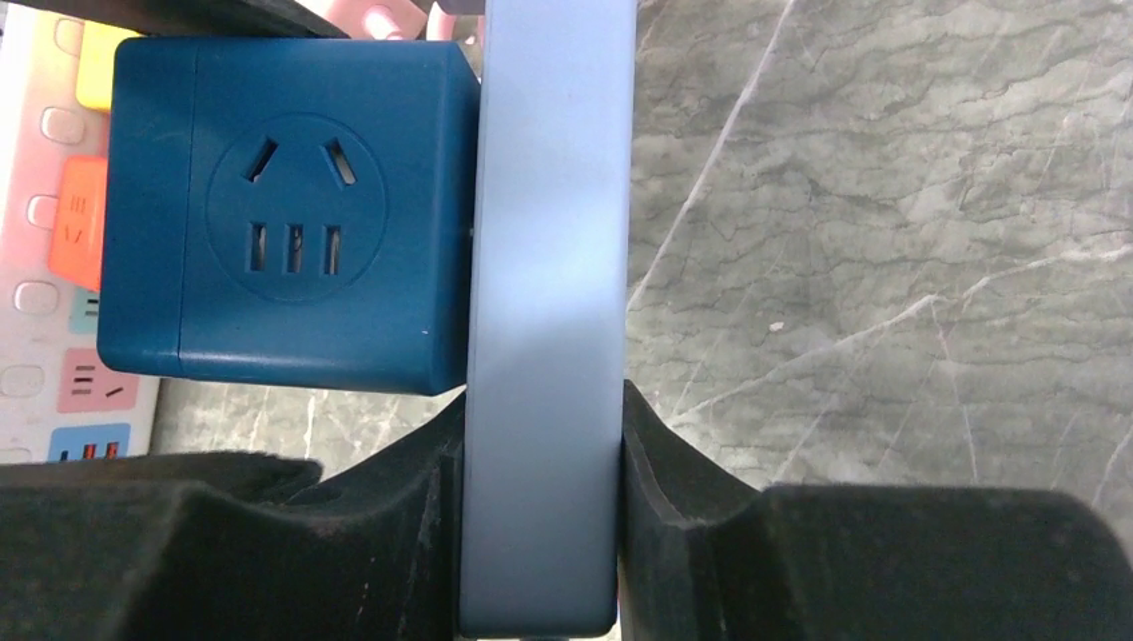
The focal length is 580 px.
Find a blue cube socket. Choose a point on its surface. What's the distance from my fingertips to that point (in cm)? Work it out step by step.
Where the fingertips would meet: pixel (554, 390), depth ≈ 14.9 cm
Blue cube socket: pixel (293, 183), depth ≈ 9.4 cm
Forward = object depth − fingertip depth = 9.4 − 14.9 = -5.5 cm
Right of the fingertips ≈ -4.0 cm
Down from the fingertips ≈ -4.0 cm
Straight-line distance = √(forward² + right² + down²) = √((-5.5)² + (-4.0)² + (-4.0)²) = 7.9 cm
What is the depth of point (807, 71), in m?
0.194
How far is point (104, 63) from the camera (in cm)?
26.6
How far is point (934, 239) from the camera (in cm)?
17.6
